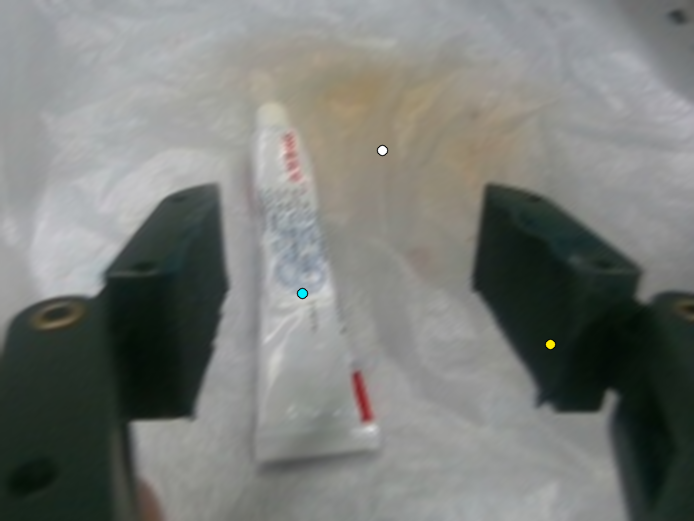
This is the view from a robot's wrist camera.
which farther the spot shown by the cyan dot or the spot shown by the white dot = The spot shown by the white dot
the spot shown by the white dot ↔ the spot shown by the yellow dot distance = 5.6 in
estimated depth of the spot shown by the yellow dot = 3.5 in
